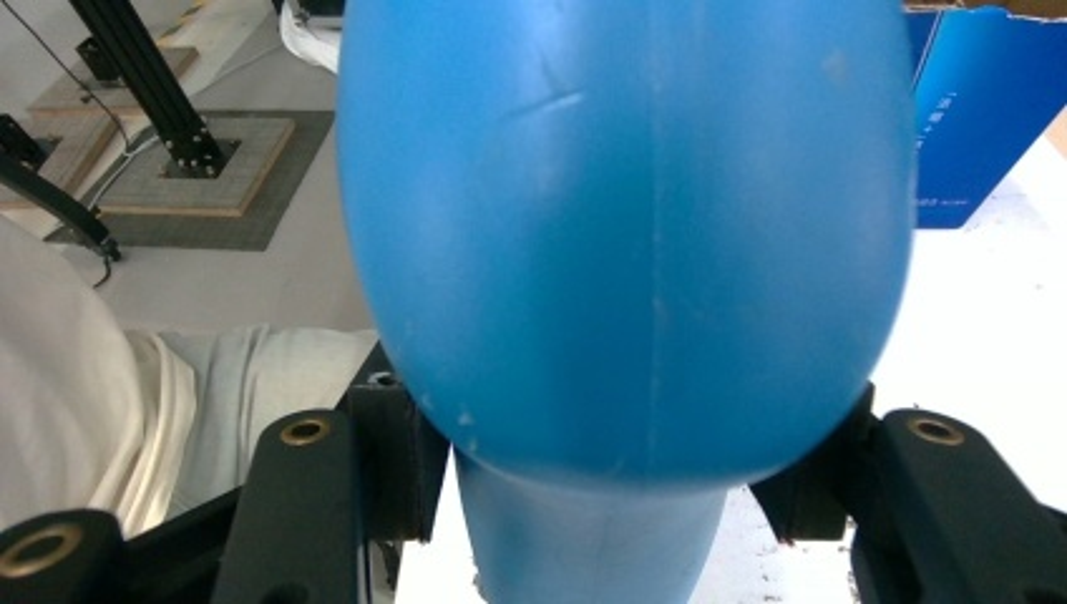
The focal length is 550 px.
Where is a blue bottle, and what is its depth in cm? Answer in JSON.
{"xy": [627, 162], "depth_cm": 4.5}
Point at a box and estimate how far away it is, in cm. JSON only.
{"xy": [987, 44], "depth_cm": 29.8}
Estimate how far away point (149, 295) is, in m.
1.269
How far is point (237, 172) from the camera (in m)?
1.503
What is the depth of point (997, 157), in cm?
35.8
